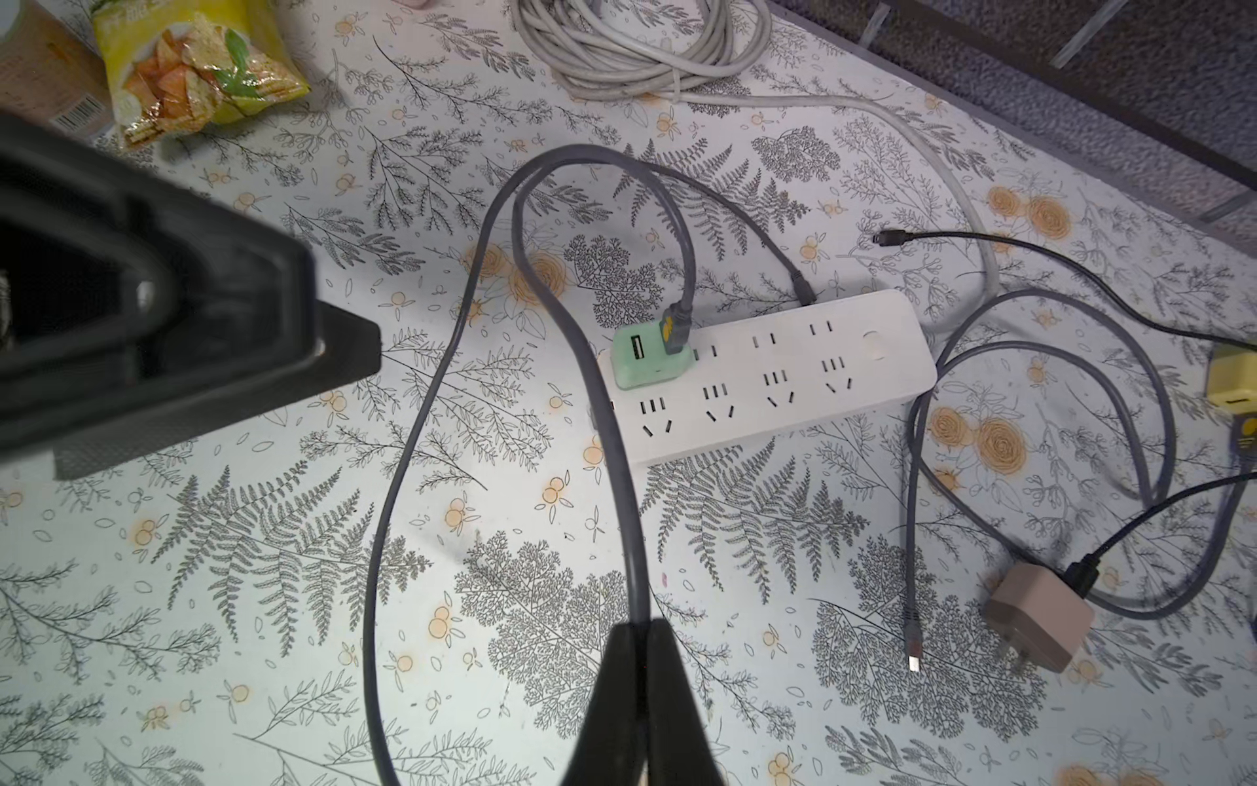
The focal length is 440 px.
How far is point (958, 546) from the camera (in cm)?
30.4
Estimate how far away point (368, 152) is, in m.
0.338
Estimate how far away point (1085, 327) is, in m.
0.354
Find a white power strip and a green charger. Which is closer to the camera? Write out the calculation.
White power strip: pixel (801, 367), depth: about 29.5 cm
Green charger: pixel (643, 364), depth: about 25.1 cm
Compare the depths: 25.1 < 29.5
Closer to the camera: green charger
